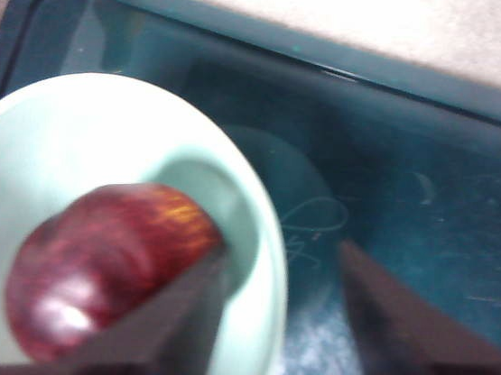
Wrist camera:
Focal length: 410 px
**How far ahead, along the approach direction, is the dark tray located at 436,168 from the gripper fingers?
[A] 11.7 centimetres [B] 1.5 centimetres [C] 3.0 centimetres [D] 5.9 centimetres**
[C]

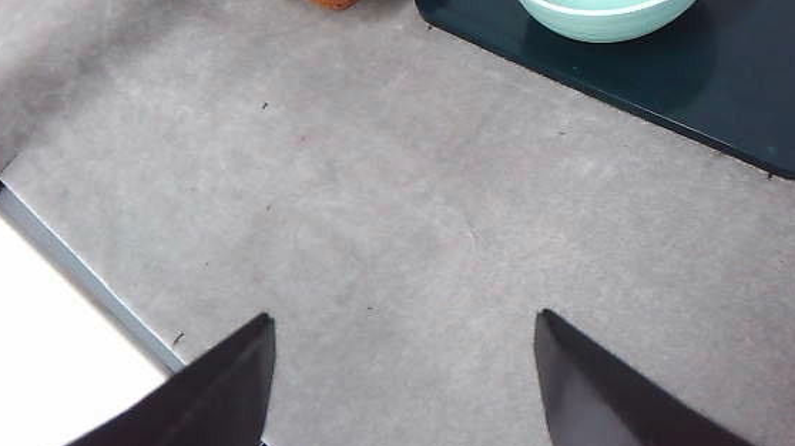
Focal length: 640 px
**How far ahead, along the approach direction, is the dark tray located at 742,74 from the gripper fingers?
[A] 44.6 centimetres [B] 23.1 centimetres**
[B]

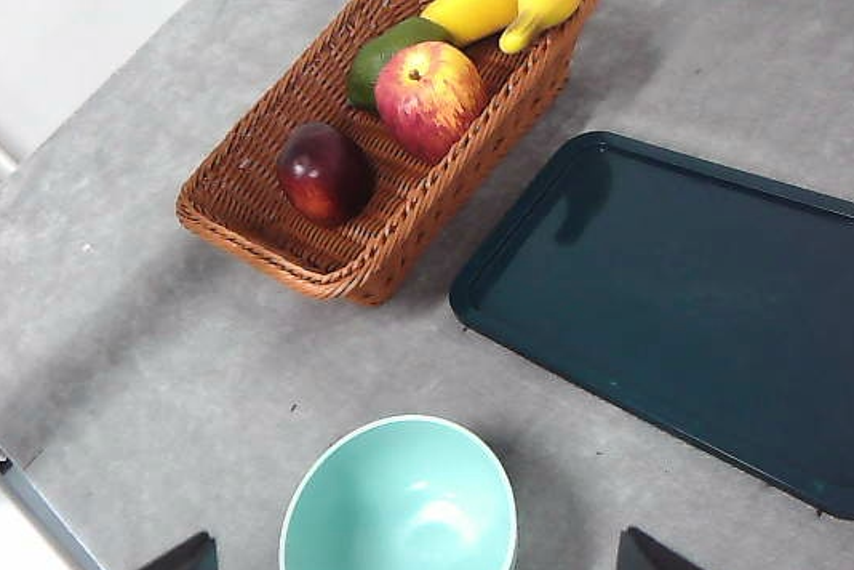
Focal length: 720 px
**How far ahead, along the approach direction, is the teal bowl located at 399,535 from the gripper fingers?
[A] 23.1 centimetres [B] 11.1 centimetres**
[A]

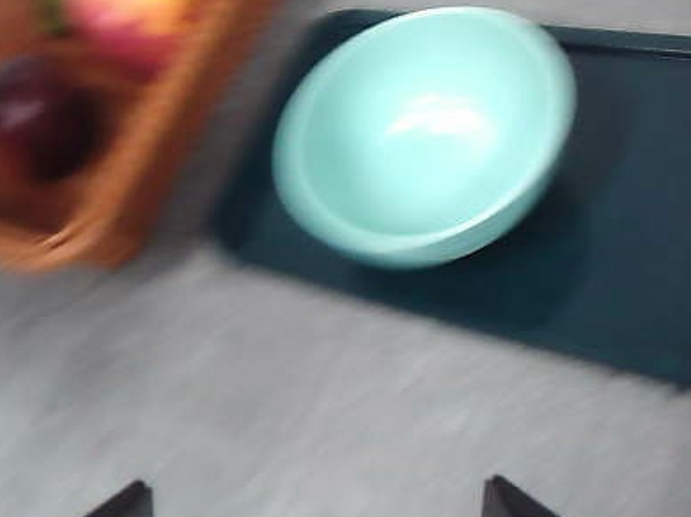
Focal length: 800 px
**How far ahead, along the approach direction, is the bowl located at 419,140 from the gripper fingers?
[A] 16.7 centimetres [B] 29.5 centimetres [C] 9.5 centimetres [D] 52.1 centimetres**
[B]

